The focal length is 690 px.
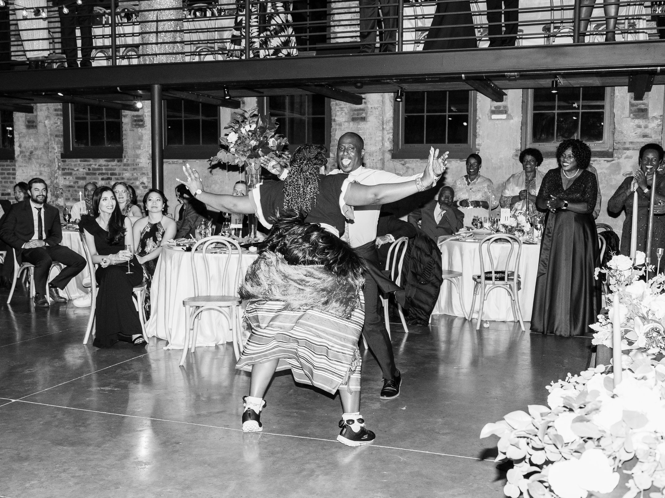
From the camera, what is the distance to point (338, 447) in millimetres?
3503

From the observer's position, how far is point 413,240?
6498 millimetres

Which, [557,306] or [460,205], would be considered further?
[460,205]

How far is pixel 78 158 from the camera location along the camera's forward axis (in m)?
12.1

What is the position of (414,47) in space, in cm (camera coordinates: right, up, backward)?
(104, 257, -881)

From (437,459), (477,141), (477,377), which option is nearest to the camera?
(437,459)

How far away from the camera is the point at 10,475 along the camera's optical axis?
3.15 m

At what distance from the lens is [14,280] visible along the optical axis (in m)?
7.86

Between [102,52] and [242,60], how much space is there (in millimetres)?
4437

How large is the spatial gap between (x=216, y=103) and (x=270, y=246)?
7251mm

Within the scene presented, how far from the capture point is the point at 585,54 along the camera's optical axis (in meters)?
6.65

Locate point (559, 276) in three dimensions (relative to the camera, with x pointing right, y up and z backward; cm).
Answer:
(199, -24, -603)

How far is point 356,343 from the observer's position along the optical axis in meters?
3.50

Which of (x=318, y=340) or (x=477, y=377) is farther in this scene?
(x=477, y=377)

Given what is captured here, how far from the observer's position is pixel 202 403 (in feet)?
13.8

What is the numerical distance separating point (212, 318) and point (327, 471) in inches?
111

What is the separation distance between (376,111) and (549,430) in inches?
367

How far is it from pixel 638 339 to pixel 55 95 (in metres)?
10.1

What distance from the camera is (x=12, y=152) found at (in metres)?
12.7

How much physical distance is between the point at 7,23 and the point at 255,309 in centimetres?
1150

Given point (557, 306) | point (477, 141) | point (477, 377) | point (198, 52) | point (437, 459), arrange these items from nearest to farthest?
point (437, 459)
point (477, 377)
point (557, 306)
point (198, 52)
point (477, 141)

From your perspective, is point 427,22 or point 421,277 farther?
point 427,22

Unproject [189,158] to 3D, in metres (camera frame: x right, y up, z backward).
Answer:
(-2.36, 1.50, -11.50)
